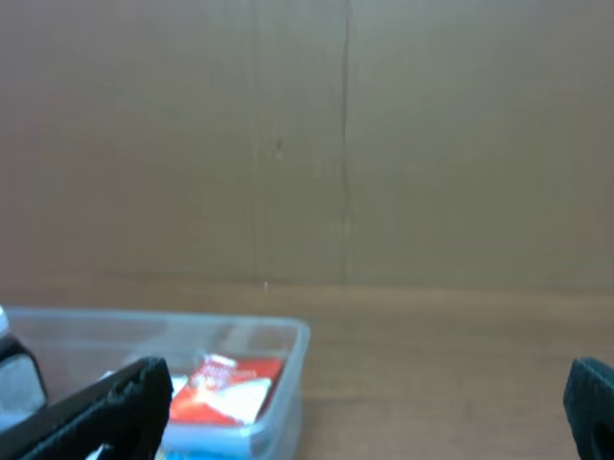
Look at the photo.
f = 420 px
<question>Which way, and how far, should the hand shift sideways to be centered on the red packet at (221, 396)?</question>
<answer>0.109 m left.</answer>
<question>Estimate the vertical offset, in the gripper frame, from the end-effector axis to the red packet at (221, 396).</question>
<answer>It's 0.180 m down.</answer>
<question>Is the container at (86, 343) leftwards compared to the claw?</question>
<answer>yep</answer>
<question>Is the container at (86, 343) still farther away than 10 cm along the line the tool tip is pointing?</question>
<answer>yep</answer>
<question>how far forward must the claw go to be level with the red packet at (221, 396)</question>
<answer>0.164 m in the pointing direction.</answer>
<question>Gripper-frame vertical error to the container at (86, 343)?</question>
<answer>Move the gripper 0.193 m down.</answer>
